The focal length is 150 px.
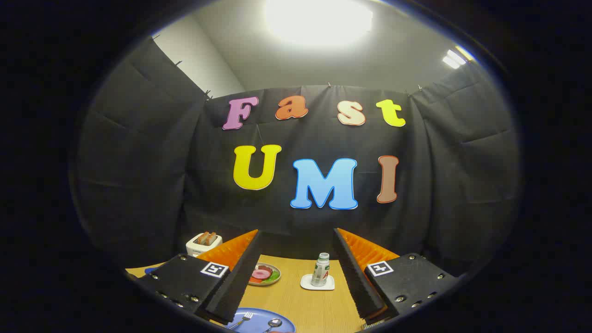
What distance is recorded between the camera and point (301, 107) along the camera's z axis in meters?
0.872

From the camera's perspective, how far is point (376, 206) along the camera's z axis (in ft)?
2.226

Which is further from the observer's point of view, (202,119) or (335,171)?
(202,119)

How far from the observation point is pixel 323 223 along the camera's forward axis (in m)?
0.705

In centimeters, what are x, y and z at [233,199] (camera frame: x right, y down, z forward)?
(-36.1, 21.5, 81.1)

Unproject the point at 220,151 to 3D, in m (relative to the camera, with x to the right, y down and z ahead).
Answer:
(-0.494, -0.119, 0.905)

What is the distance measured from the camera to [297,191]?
75.6 centimetres

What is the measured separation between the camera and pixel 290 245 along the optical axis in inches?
27.86

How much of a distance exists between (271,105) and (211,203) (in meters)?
0.819

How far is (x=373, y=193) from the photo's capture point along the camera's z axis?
69.5 cm

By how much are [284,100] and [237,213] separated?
33.11 inches

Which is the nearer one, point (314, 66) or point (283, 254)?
point (283, 254)

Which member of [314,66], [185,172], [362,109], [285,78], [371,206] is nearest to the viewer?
[371,206]

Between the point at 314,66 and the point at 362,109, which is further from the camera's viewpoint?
the point at 314,66

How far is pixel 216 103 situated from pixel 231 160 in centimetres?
62.2

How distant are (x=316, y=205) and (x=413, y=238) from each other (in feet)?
2.115

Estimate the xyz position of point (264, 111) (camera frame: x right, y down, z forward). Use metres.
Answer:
(-0.207, -0.410, 0.911)

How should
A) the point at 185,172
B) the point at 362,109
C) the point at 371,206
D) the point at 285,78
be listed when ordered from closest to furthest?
the point at 371,206 < the point at 362,109 < the point at 185,172 < the point at 285,78

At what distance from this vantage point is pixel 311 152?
79.8 centimetres

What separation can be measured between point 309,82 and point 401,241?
212.8 centimetres

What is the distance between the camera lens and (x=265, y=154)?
838 mm

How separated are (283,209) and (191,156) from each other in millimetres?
823

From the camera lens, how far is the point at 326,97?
0.852m
